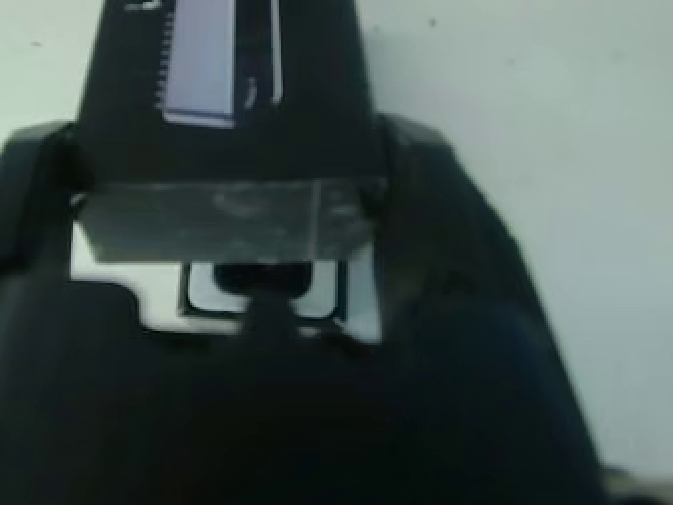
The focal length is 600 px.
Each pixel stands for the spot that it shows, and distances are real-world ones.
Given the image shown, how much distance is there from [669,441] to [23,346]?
204 millimetres

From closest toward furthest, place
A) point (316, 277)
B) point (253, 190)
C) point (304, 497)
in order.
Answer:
point (304, 497)
point (253, 190)
point (316, 277)

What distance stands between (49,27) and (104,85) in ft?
0.43

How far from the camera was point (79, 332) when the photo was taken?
0.170ft

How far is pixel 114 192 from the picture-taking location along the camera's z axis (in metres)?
0.10

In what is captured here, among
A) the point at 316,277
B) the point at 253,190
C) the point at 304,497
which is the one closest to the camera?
the point at 304,497

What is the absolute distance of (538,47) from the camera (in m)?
0.23

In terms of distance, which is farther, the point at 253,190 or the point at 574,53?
the point at 574,53

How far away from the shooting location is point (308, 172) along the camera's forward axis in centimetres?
9.9

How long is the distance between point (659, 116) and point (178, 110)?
18.8 centimetres

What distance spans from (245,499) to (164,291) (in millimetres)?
138

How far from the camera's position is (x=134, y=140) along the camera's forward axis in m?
0.10

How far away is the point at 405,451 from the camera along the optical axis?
0.05 meters

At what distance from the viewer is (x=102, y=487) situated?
0.142 ft

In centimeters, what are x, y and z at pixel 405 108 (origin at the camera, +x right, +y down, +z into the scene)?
(2.4, -5.1, 21.6)

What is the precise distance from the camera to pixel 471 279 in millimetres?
78

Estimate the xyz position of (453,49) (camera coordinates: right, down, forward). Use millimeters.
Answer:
(43, -74, 223)

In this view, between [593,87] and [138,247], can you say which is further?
[593,87]

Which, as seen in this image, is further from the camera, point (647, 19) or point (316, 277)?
point (647, 19)

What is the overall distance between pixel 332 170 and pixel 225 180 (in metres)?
0.02

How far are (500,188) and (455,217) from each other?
13.5 centimetres

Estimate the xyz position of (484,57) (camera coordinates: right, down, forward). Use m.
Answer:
(0.053, -0.071, 0.224)

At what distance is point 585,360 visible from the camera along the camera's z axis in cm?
20.7
